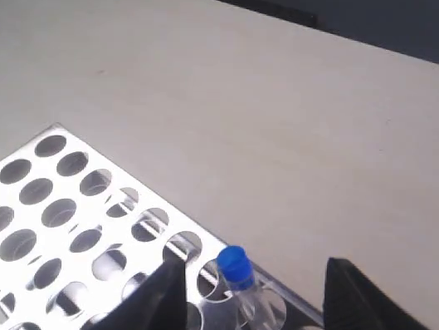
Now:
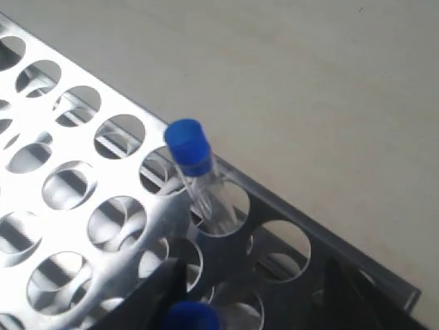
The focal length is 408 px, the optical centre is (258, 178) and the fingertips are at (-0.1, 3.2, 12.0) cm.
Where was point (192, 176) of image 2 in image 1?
[236, 290]
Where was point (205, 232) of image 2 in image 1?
out of view
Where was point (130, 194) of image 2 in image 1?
[189, 300]
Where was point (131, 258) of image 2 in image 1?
out of view
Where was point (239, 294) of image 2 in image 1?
out of view
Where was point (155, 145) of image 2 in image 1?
[210, 257]
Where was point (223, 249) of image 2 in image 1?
out of view
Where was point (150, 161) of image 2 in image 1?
[207, 265]
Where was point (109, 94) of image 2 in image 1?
[176, 215]
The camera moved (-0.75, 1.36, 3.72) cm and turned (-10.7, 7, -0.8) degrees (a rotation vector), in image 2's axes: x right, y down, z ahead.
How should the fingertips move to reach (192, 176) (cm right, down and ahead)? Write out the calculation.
Match in image 1: (236, 290)
Lens distortion: small
With the camera's turn undone = (236, 290) rotated by (10.7, -7, 0.8) degrees = (186, 211)
Shift in y = 211 − 176 = 35 px
Pixels from centre = 211 − 178 = 33 px
Depth = (focal length × move down − pixels from centre × move ahead) / shift = (408 × 1.36 − 33 × 3.72) / 35 = (554.88 − 122.76) / 35 = 432.12 / 35 = 12.3 cm
Right of the camera = (x − centre x) × depth / focal length = (192 − 258) × 12.3 / 408 = -2.0 cm
Down from the camera = (y − centre y) × depth / focal length = (176 − 178) × 12.3 / 408 = -0.1 cm
From the fingertips = (right, down, depth) − fingertips = (-2.0, -0.1, 12.3) − (-0.1, 3.2, 12.0) = (-1.9, -3.3, 0.3) cm
Is that point where the fingertips would close? no
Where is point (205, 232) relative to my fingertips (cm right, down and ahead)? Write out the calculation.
Match in image 1: out of view, so can't triangulate
Depth ≈ 14.1 cm
Right of the camera = (x − centre x) × depth / focal length = (205 − 258) × 14.1 / 408 = -1.8 cm
Down from the camera = (y − centre y) × depth / focal length = (232 − 178) × 14.1 / 408 = 1.9 cm
From the fingertips = (right, down, depth) − fingertips = (-1.8, 1.9, 14.1) − (-0.1, 3.2, 12.0) = (-1.7, -1.3, 2.1) cm
Is that point where the fingertips would close? no
